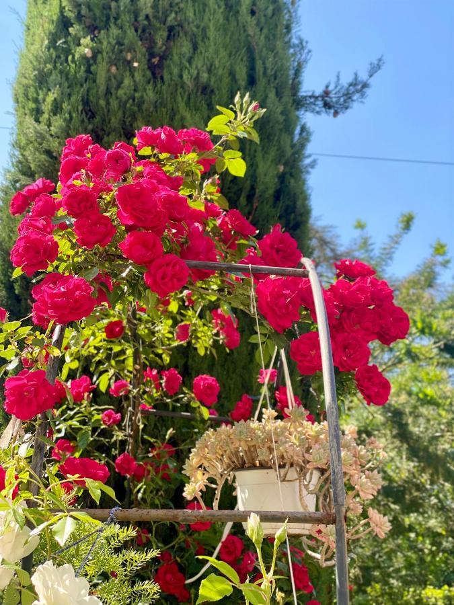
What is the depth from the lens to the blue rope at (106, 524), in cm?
85.5
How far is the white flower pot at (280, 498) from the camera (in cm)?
142.2
